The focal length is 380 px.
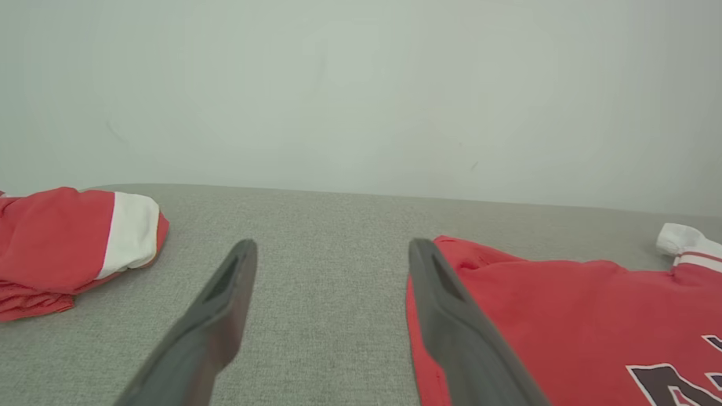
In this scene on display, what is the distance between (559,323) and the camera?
0.277 m

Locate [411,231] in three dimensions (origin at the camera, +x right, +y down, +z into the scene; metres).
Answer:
(0.051, 0.030, 0.386)

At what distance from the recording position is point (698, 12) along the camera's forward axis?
0.603 meters

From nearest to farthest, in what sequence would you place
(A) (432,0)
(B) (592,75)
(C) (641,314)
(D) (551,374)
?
(D) (551,374) → (C) (641,314) → (A) (432,0) → (B) (592,75)

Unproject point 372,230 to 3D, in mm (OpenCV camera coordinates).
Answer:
(12, 28, 382)

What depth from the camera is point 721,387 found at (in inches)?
9.59

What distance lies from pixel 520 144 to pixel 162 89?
0.573 m

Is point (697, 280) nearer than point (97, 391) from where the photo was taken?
No

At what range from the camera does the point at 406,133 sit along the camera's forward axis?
63.0 centimetres

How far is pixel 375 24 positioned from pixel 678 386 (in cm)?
52.6

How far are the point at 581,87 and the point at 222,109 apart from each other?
22.03 inches

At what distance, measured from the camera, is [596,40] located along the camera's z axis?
0.604 m

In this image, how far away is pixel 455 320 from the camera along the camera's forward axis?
0.078 meters

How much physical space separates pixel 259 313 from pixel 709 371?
0.312 metres

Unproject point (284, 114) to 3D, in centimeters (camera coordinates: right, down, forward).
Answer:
(-11.8, -13.6, 59.7)

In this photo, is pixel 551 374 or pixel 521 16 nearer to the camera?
pixel 551 374

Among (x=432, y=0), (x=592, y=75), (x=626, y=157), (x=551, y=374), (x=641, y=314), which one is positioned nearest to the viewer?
(x=551, y=374)

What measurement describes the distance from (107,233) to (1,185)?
20.18 inches

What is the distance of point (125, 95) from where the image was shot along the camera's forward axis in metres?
0.558

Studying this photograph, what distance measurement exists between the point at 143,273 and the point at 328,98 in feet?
1.298

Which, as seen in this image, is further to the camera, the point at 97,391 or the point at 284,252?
the point at 284,252

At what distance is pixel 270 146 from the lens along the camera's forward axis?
61.2cm

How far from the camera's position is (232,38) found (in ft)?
1.803
